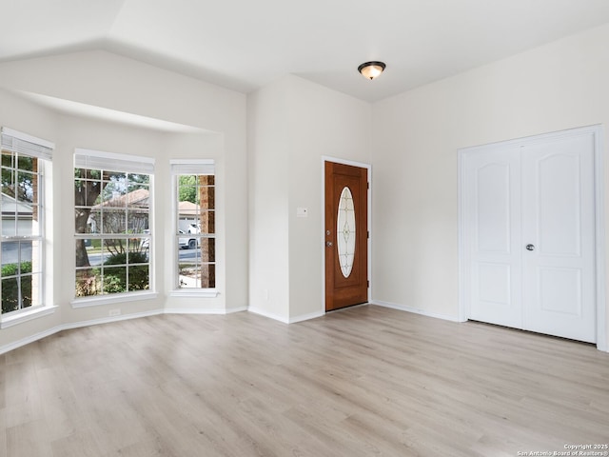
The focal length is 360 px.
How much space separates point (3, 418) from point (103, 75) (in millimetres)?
3466

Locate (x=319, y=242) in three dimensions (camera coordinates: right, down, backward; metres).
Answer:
(0.21, 0.20, -5.05)

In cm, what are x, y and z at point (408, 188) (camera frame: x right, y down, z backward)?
(154, -60, -528)

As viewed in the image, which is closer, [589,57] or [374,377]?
[374,377]

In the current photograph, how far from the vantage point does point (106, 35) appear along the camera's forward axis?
368cm

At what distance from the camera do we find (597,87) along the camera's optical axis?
3.62 metres

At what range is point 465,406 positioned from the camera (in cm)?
251

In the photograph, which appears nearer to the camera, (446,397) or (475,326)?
(446,397)

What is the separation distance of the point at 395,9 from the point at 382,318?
3.62 meters

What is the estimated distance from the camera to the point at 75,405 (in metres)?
2.56

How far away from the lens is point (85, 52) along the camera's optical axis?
396 centimetres

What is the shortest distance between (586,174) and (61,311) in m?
6.19

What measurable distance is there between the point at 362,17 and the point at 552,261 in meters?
3.27

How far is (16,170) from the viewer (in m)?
3.90

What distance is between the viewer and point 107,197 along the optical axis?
190 inches

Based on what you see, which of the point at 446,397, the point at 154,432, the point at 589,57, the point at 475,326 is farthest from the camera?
the point at 475,326

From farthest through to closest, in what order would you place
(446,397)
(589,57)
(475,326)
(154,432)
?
(475,326)
(589,57)
(446,397)
(154,432)

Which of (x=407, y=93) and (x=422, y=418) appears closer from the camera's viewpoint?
(x=422, y=418)

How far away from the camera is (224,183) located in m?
5.19

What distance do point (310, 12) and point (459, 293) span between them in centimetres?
375

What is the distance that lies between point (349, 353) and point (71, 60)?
4298 millimetres

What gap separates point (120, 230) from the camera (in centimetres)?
492

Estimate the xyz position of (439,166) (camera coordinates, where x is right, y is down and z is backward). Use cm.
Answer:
(186, -86, -492)
